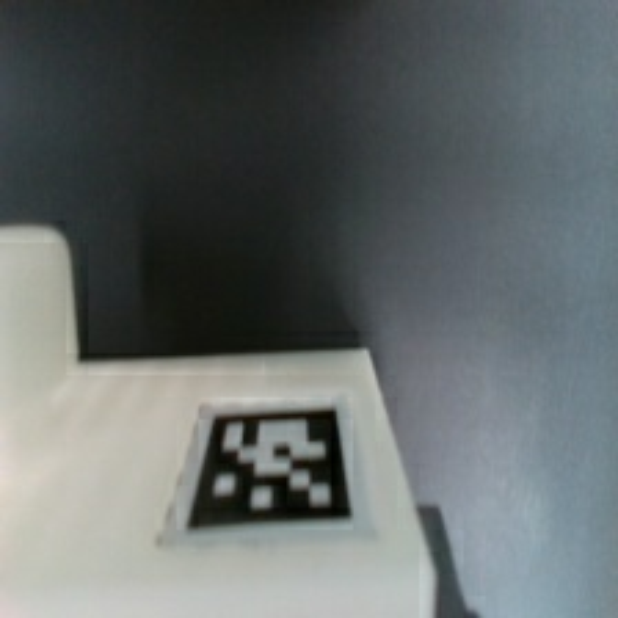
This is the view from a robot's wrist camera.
[INFO] the point at (337, 296) depth: 3.4 in.
[INFO] the point at (337, 296) to the point at (459, 553) straight line: 1.7 in.
[INFO] the point at (224, 335) camera range: 3.4 in.
[INFO] measured depth of the point at (459, 553): 3.8 in.
[INFO] the point at (544, 404) ↔ the point at (282, 200) distance: 2.4 in.
